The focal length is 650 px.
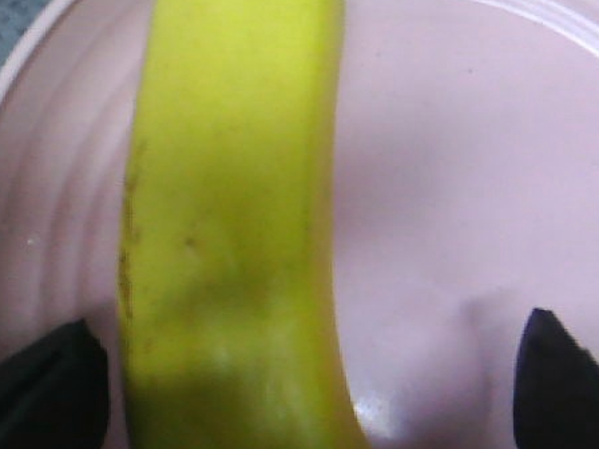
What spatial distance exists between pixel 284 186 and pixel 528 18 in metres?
0.090

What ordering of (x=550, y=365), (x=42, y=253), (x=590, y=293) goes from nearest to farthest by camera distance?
(x=550, y=365) < (x=42, y=253) < (x=590, y=293)

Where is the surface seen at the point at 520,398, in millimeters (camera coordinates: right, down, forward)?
(38, 30, 110)

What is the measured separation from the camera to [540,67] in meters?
0.164

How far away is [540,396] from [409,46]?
0.093 metres

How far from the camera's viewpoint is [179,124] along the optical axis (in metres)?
0.113

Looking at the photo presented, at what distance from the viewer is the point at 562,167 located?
161 mm

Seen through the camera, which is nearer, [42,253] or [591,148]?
[42,253]

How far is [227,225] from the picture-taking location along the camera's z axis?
109 millimetres

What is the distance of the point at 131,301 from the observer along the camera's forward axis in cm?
11.0

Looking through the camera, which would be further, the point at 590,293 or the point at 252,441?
the point at 590,293

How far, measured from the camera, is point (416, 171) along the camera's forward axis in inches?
6.23

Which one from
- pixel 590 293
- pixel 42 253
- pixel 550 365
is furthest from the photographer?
pixel 590 293

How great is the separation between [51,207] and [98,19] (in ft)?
0.129

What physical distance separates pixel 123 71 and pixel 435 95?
74mm

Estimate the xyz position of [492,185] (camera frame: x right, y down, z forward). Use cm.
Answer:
(4.7, -1.0, 15.9)

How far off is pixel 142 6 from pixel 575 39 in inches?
4.12

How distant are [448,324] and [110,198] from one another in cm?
8.1

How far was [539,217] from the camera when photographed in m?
0.159

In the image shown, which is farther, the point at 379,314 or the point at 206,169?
the point at 379,314

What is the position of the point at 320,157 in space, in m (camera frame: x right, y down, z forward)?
(0.004, -0.012, 0.121)

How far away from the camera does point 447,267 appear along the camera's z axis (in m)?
0.154

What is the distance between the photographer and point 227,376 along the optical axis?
0.104 metres
